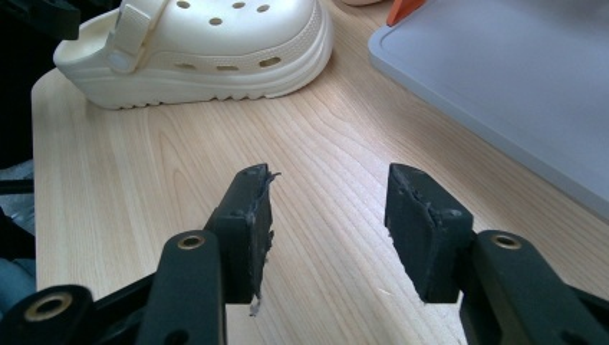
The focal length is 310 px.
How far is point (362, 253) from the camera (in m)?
0.182
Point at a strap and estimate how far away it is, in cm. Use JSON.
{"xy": [128, 46], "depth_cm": 23.5}
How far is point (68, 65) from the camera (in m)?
0.261
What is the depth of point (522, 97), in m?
0.197
